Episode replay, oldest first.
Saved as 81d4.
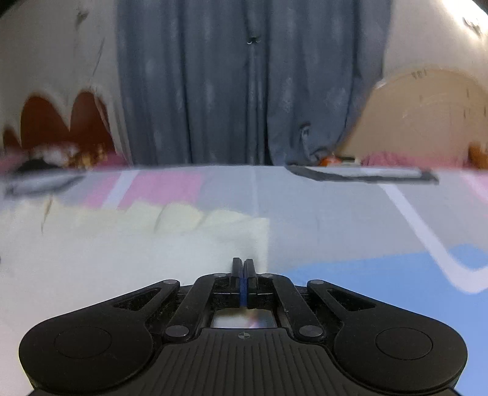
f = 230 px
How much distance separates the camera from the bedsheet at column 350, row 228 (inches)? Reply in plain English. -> The photo places the bedsheet at column 350, row 228 at a depth of 7.6 inches.
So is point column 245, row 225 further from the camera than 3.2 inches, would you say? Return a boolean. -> true
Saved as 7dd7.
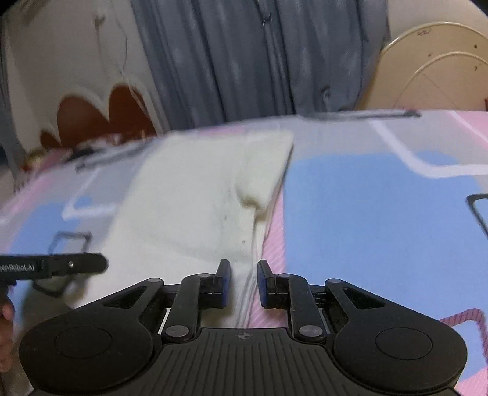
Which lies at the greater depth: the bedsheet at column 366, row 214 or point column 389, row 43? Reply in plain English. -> Out of the bedsheet at column 366, row 214 and point column 389, row 43, the one further from the camera is point column 389, row 43.
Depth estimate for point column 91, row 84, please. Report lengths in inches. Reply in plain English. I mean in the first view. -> Along the camera's viewing axis, point column 91, row 84 is 36.1 inches out.
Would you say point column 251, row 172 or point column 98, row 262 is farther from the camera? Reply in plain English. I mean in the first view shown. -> Between point column 251, row 172 and point column 98, row 262, the one lying at greater depth is point column 251, row 172.
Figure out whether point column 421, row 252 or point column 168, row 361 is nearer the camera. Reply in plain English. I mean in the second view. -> Point column 168, row 361 and point column 421, row 252 differ in depth, and the closer of them is point column 168, row 361.
